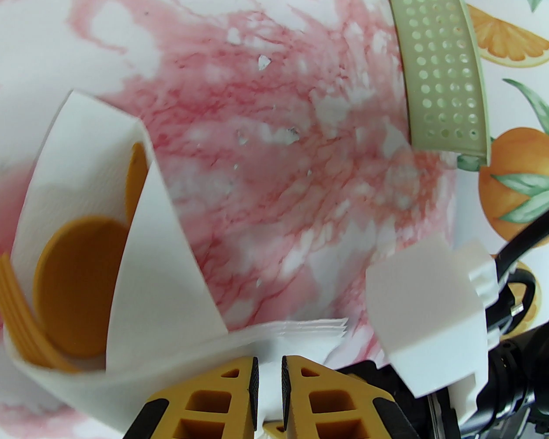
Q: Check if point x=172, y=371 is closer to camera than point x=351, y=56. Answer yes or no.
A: yes
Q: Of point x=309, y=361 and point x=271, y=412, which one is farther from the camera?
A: point x=271, y=412
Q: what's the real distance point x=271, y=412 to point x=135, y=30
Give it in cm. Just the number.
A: 17.3
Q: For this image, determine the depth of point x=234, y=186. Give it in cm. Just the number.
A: 11.7
